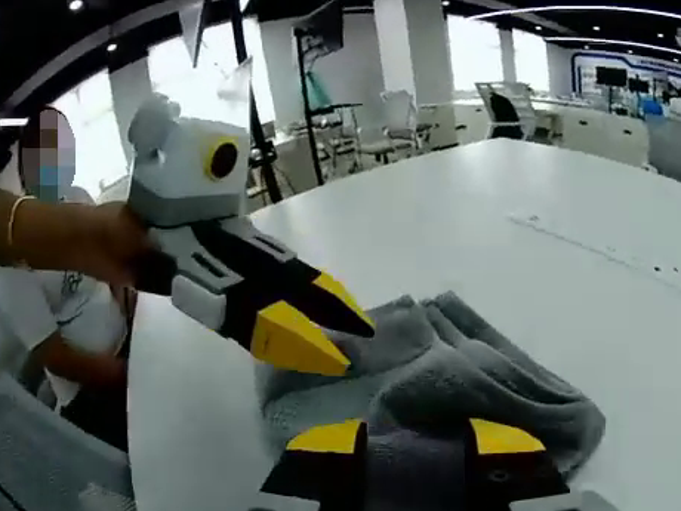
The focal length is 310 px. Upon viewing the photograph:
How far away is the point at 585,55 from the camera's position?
396.4 centimetres

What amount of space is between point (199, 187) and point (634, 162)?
9.008 feet

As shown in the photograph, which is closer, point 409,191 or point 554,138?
point 409,191

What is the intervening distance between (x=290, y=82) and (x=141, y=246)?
470.9 cm

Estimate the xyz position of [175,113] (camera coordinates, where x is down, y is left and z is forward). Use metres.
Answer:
(-0.087, 0.106, 0.159)

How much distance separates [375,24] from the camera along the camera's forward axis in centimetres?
410.2

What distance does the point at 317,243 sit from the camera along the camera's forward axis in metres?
0.483

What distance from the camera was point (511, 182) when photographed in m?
0.564

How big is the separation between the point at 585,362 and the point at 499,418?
12.8 centimetres

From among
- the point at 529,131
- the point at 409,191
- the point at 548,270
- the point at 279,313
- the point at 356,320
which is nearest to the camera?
the point at 279,313

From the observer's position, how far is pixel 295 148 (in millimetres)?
2223

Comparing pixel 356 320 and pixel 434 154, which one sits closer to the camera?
pixel 356 320

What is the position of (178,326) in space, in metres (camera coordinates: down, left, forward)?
(0.087, 0.224, 0.375)

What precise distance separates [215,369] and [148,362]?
0.122 meters

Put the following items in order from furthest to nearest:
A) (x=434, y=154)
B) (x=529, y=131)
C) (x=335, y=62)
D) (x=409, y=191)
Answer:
(x=335, y=62) > (x=529, y=131) > (x=434, y=154) > (x=409, y=191)

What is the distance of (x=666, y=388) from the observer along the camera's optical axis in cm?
12.4

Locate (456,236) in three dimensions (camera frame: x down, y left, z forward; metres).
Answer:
(-0.029, -0.159, 0.410)

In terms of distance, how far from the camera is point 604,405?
144 mm

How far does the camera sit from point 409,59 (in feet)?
12.685

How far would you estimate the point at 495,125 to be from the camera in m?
2.223

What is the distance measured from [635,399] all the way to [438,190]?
512 mm

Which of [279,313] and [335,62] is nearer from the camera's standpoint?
[279,313]

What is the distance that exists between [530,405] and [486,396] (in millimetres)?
24
